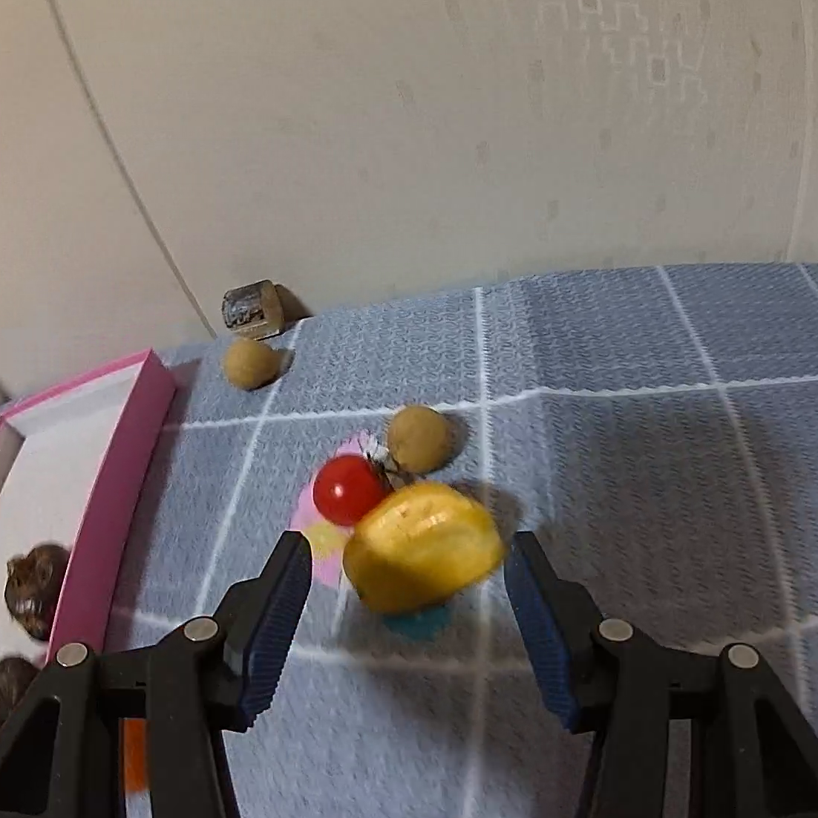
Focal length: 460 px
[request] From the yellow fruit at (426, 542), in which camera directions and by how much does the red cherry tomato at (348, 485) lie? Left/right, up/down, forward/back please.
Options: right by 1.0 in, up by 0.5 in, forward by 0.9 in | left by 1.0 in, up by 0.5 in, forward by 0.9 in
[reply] left by 1.0 in, up by 0.5 in, forward by 0.9 in
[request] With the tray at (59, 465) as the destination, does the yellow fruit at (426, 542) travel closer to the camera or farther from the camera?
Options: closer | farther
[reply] farther
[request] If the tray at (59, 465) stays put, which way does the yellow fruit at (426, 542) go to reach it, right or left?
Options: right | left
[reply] left
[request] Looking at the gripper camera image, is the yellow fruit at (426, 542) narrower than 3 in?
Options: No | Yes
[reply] Yes
